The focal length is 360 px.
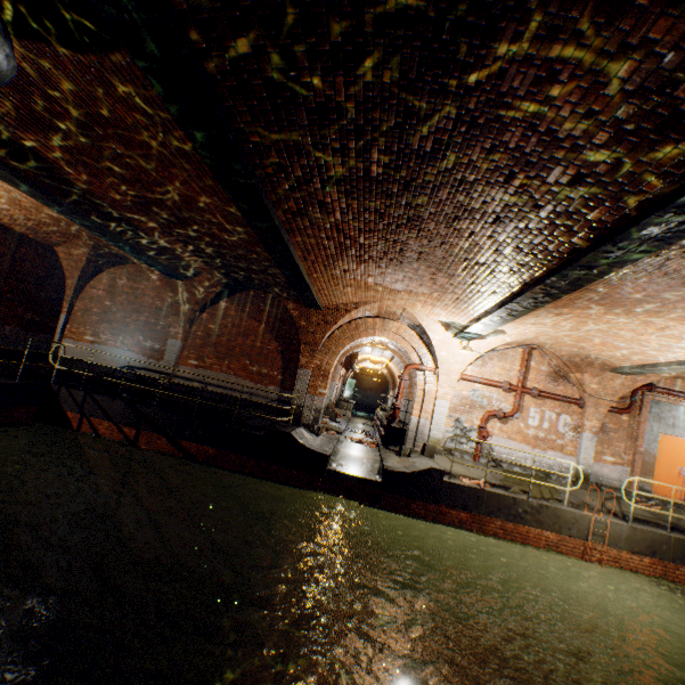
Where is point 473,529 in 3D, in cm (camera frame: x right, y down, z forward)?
(371, 528, 1019)

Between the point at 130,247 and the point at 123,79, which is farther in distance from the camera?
the point at 130,247

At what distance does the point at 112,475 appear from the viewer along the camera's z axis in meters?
11.0

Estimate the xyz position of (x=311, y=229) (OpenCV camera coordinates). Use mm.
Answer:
(-548, -2023, 6586)

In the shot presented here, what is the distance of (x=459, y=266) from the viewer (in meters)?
7.04

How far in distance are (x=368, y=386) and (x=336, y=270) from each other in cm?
3507

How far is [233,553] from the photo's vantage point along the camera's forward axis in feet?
34.4

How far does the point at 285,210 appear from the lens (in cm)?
588

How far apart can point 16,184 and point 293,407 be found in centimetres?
917

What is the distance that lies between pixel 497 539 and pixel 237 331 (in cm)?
1076

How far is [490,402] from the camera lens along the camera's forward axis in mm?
12788

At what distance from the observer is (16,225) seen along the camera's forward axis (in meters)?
11.4

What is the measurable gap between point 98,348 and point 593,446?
18144 millimetres

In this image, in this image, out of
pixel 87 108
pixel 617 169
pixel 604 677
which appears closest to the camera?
pixel 617 169

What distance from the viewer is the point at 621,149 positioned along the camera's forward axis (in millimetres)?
3330

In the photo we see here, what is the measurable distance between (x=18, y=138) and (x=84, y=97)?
7.37 ft

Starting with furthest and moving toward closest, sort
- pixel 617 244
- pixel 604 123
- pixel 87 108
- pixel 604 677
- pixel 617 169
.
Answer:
pixel 604 677 → pixel 87 108 → pixel 617 244 → pixel 617 169 → pixel 604 123

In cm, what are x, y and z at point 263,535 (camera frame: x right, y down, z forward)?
(-228, 560, 1052)

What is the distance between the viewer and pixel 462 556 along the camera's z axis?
33.2ft

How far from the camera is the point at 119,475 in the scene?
1101cm

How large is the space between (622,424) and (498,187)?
39.5ft

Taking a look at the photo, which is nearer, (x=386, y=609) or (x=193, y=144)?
(x=193, y=144)
